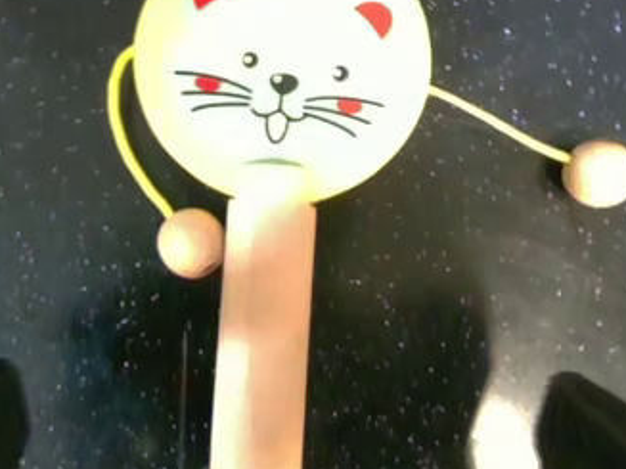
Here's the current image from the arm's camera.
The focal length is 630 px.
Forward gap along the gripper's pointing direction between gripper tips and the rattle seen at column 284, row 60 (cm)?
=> Close to 2.3 cm.
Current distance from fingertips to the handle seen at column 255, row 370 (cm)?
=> roughly 0.5 cm
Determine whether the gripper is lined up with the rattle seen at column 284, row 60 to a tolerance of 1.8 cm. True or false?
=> False.
